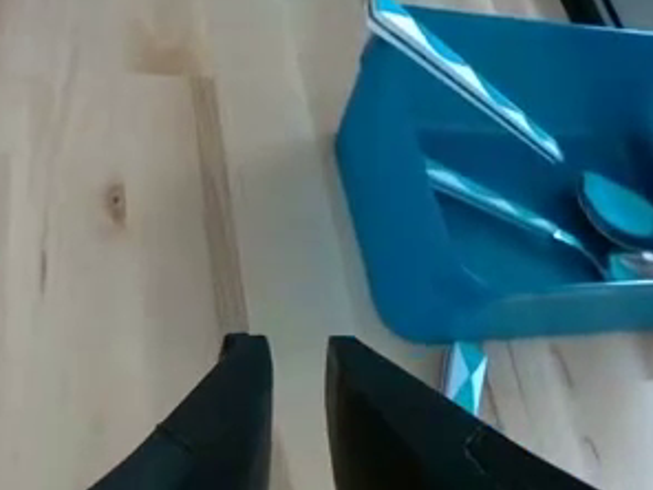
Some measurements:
sensor-to-point at [486, 268] distance - 32.9 cm
the blue bin @ [570, 190] z distance from camera - 37.0 cm
viewer distance to the point at [550, 29] - 32.8 cm
farther from camera (the point at [221, 43] vs the point at [362, 411]) - The point at [221, 43]
nearer item, the point at [387, 153] vs the point at [616, 162] - The point at [387, 153]
